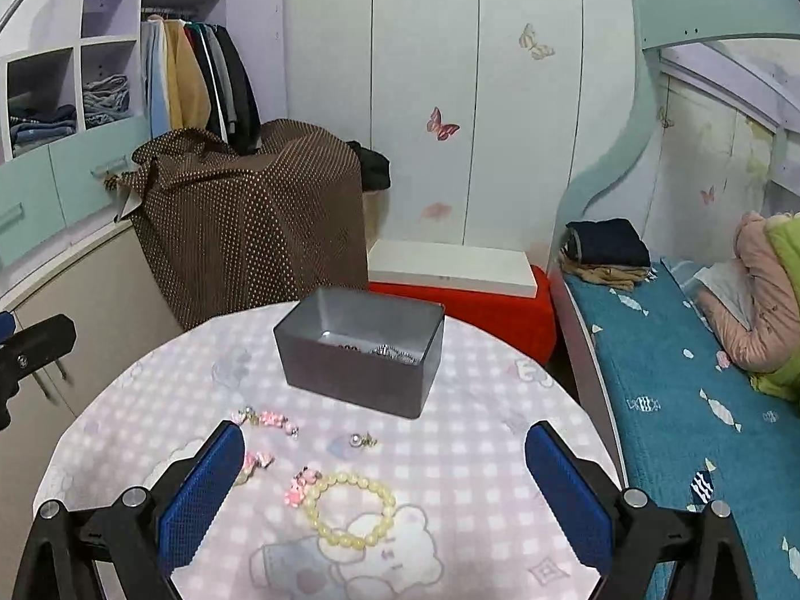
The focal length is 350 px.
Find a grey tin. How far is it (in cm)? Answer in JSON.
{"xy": [362, 354], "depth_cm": 28.7}
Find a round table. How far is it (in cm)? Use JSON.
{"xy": [499, 400], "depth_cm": 32.8}
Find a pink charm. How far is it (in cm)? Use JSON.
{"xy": [299, 488], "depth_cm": 25.1}
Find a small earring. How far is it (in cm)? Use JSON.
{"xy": [362, 441], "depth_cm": 29.4}
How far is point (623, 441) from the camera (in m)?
0.583
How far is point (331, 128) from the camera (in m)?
1.239
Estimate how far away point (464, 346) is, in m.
0.396
